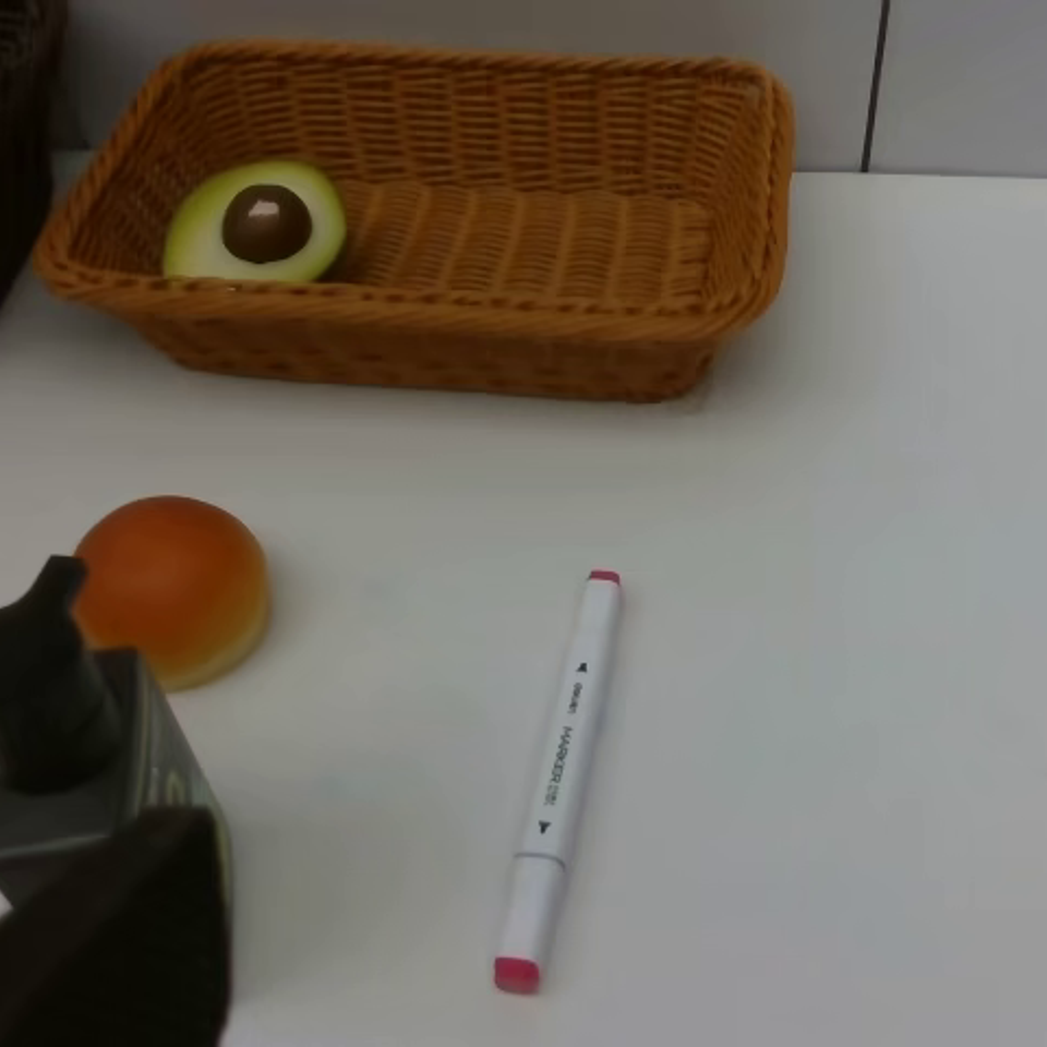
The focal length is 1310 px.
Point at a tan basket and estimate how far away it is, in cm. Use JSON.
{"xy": [570, 219], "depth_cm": 64.3}
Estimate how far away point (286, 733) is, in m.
0.449
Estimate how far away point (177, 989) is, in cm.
10.2
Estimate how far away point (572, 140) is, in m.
0.638
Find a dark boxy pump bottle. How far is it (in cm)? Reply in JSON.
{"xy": [75, 731], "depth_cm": 31.4}
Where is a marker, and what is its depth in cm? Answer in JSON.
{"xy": [550, 827], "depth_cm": 40.6}
